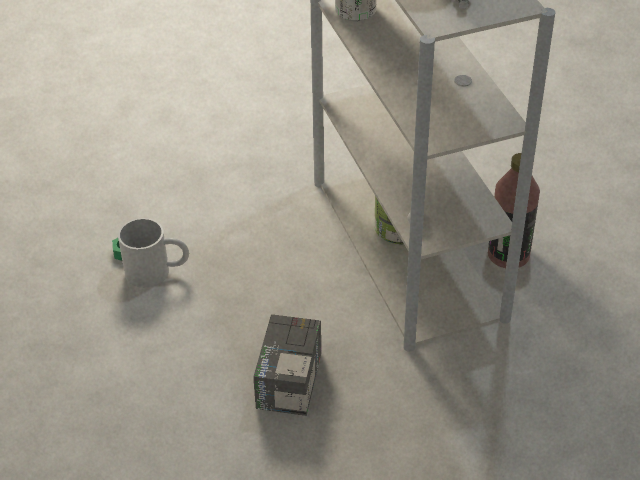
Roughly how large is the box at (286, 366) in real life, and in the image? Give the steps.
Real span ≈ 13.6 cm
Edges: (276, 411), (298, 318)
Span in pixels = √((298 - 276)² + (411 - 318)²) = 96 px
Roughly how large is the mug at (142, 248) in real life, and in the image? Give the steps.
Real span ≈ 10.1 cm
Edges: (121, 227), (167, 273)
Span in pixels = √((167 - 121)² + (273 - 227)²) = 65 px
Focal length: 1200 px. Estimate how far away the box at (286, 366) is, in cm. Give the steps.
Distance from the camera = focal length · real span / span in pixels = 1200 · 13.6 / 96 = 170.0 cm
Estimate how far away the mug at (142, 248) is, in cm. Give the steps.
Distance from the camera = focal length · real span / span in pixels = 1200 · 10.1 / 65 = 186.5 cm
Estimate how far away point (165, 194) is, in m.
2.045
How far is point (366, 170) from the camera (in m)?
1.796
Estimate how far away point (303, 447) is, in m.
1.666
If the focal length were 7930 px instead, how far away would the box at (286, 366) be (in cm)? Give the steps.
Distance from the camera = focal length · real span / span in pixels = 7930 · 13.6 / 96 = 1123.4 cm
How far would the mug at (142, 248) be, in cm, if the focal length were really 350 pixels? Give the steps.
Distance from the camera = focal length · real span / span in pixels = 350 · 10.1 / 65 = 54.4 cm
